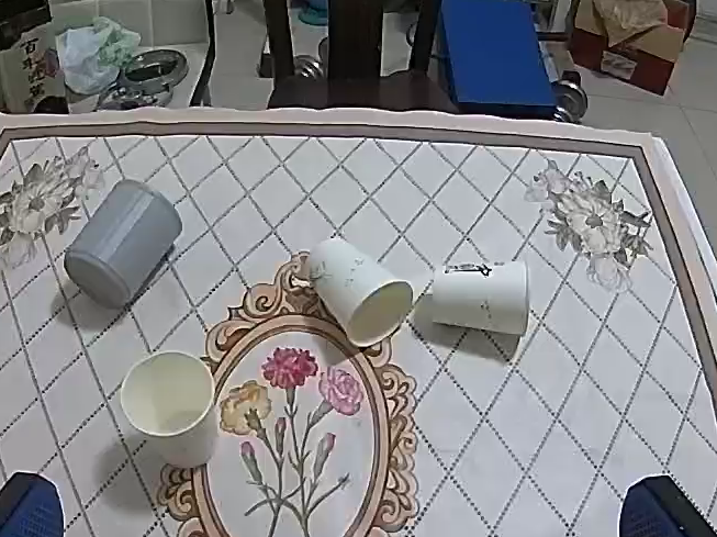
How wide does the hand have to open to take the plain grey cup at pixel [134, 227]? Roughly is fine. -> About 8 centimeters
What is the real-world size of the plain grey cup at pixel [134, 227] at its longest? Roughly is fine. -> About 12 centimeters
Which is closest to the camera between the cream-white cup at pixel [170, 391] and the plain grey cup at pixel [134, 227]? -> The cream-white cup
